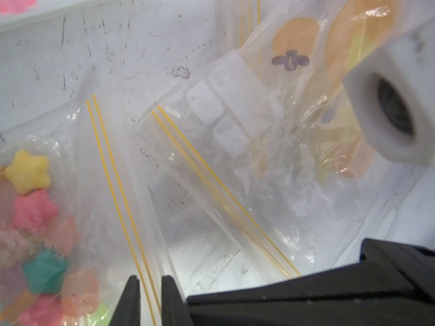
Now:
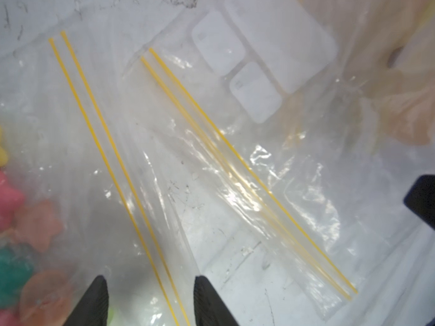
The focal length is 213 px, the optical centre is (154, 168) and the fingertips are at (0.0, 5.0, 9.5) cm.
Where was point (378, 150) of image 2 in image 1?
[316, 180]
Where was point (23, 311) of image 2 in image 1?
[62, 300]
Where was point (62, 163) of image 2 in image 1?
[84, 187]
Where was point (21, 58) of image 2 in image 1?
[69, 110]
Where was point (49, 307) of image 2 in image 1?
[76, 299]
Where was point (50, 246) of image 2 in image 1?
[71, 249]
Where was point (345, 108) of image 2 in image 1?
[290, 150]
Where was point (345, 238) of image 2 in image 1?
[303, 247]
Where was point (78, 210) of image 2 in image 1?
[93, 223]
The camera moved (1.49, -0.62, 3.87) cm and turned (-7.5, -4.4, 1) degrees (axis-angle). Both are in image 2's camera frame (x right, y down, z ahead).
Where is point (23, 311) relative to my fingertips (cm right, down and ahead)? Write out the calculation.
Same point in image 1: (62, 300)
Lens distortion: small
With the camera's turn undone = (62, 300) rotated by (7.5, 4.4, -1) degrees = (88, 262)
Disparity in x = 88 - 23 = 65 px
Pixels from centre = 88 - 154 = -66 px
Depth = (focal length * move right - pixels from centre * move ahead) / disparity = (213 * 1.49 - (-66) * 3.87) / 65 = (317.37 - (-255.42)) / 65 = 572.79 / 65 = 8.8 cm
Right of the camera ≈ -5.4 cm
Down from the camera ≈ 5.6 cm
From the fingertips = (right, down, depth) - fingertips = (-5.4, 5.6, 8.8) - (0.0, 5.0, 9.5) = (-5.4, 0.6, -0.7) cm
If I closed now, would that point be between the fingertips? no
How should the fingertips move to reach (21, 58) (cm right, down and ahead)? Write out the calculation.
Same point in image 1: (69, 110)
Lens distortion: small
With the camera's turn undone = (69, 110) rotated by (7.5, 4.4, -1) degrees = (83, 82)
Disparity in x = 83 - 21 = 62 px
Pixels from centre = 83 - 154 = -71 px
Depth = (focal length * move right - pixels from centre * move ahead) / disparity = (213 * 1.49 - (-71) * 3.87) / 62 = (317.37 - (-274.77)) / 62 = 592.14 / 62 = 9.6 cm
Right of the camera ≈ -6.0 cm
Down from the camera ≈ -4.6 cm
From the fingertips = (right, down, depth) - fingertips = (-6.0, -4.6, 9.6) - (0.0, 5.0, 9.5) = (-6.0, -9.6, 0.1) cm
If I closed now, would that point be between the fingertips? no
